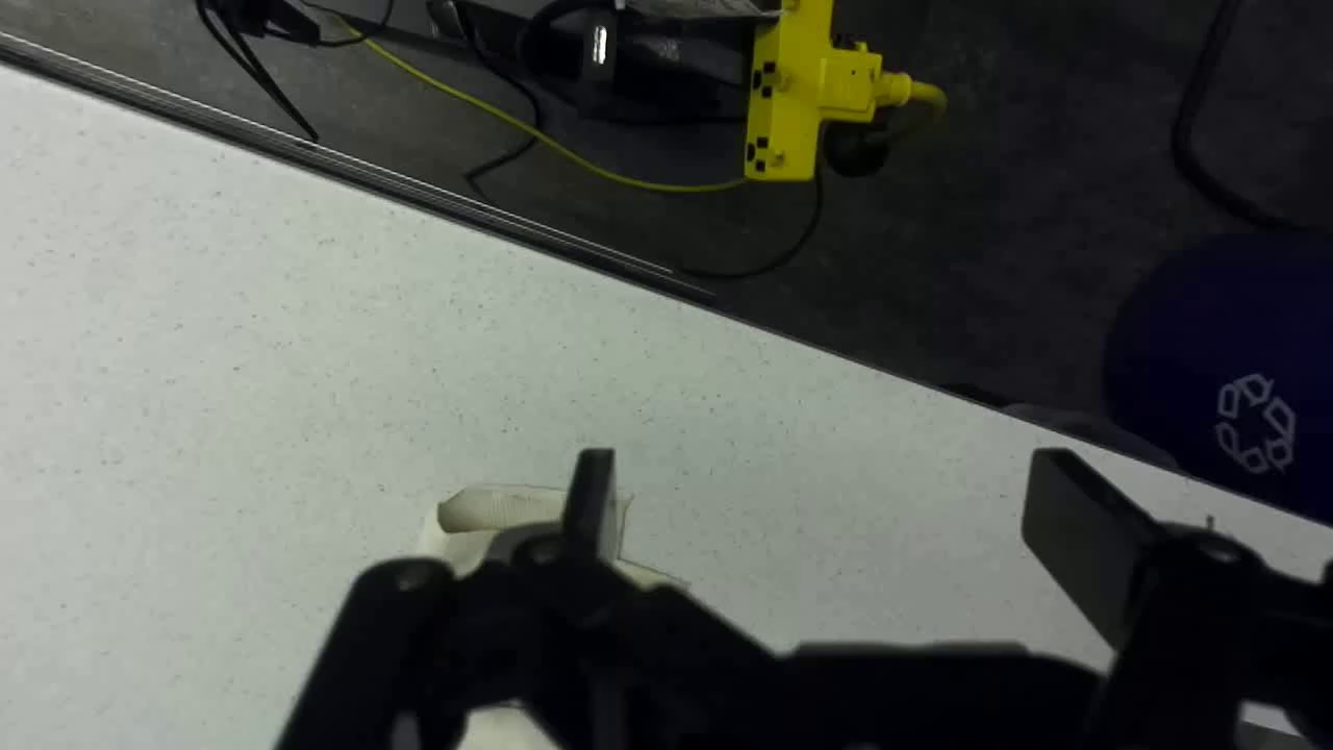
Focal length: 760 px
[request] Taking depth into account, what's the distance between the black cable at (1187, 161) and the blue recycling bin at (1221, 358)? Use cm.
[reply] 45 cm
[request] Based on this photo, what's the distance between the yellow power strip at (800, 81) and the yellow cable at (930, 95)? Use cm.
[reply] 11 cm
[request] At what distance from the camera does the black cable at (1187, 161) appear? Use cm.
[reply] 137 cm
